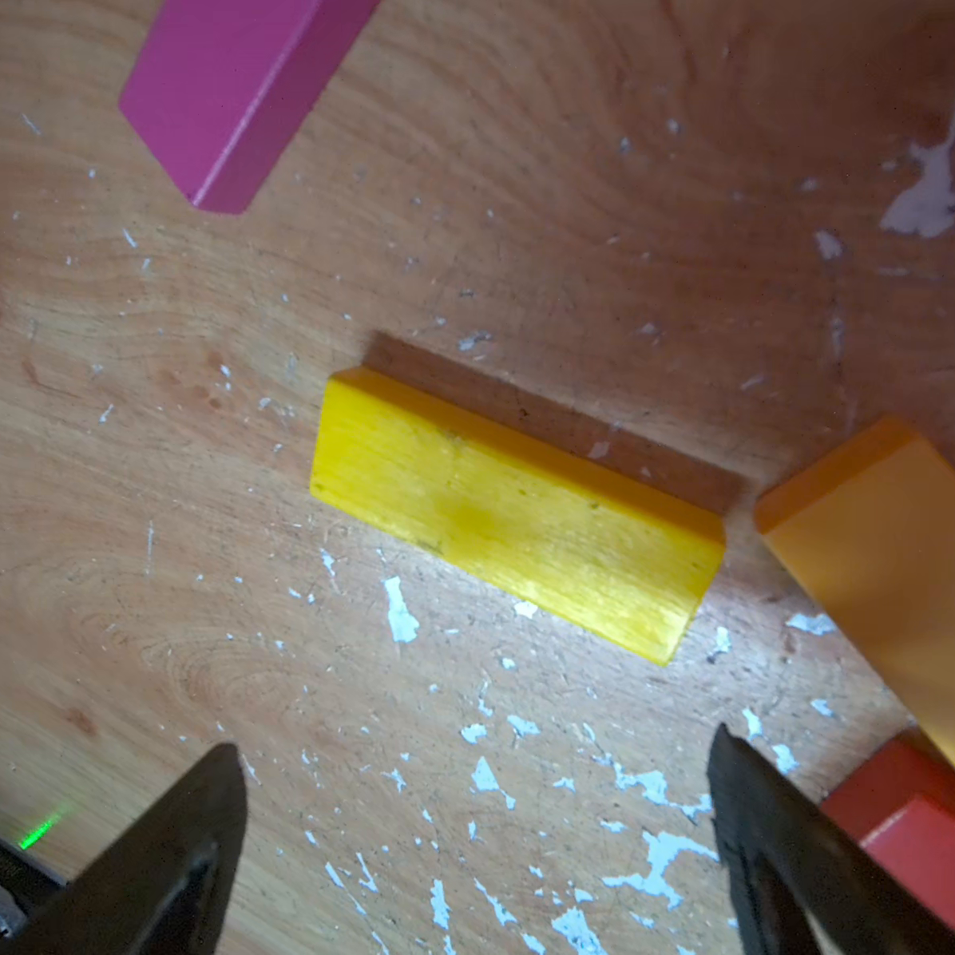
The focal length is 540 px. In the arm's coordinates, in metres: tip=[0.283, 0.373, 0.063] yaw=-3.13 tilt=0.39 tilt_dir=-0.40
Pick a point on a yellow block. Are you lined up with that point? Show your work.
Yellow block: pixel (582, 540)
Where the gripper would land: (549, 620)
Offset right in the picture ≈ 0.009 m
Offset up in the picture ≈ 0.029 m
Picture right, in the arm's axes = (cos(yaw), sin(yaw)) = (cos(-3.13), sin(-3.13)) = (-1.000, -0.012)
Picture up, in the arm's axes = (-sin(yaw), cos(yaw)) = (0.012, -1.000)
Move = offset right × picture right + offset up × picture up = 0.009 × (-1.000, -0.012) + 0.029 × (0.012, -1.000) = (-0.009, -0.029) m
Goal = tip + move = (0.283, 0.373) + (-0.009, -0.029) = (0.274, 0.344) m
Length of the move = √((-0.009)² + (-0.029)²) = 0.030 m
Lined up (within 0.02 m)? 0.030 ≥ 0.02, so no
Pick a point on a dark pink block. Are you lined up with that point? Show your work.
Dark pink block: pixel (235, 68)
Where the gripper would land: (549, 620)
Offset right in the picture ≈ -0.066 m
Offset up in the picture ≈ 0.116 m
Picture right, in the arm's axes = (cos(yaw), sin(yaw)) = (cos(-3.13), sin(-3.13)) = (-1.000, -0.012)
Picture up, in the arm's axes = (-sin(yaw), cos(yaw)) = (0.012, -1.000)
Move = offset right × picture right + offset up × picture up = -0.066 × (-1.000, -0.012) + 0.116 × (0.012, -1.000) = (0.067, -0.115) m
Goal = tip + move = (0.283, 0.373) + (0.067, -0.115) = (0.350, 0.258) m
Length of the move = √(0.067² + (-0.115)²) = 0.133 m
Lined up (within 0.02 m)? 0.133 ≥ 0.02, so no
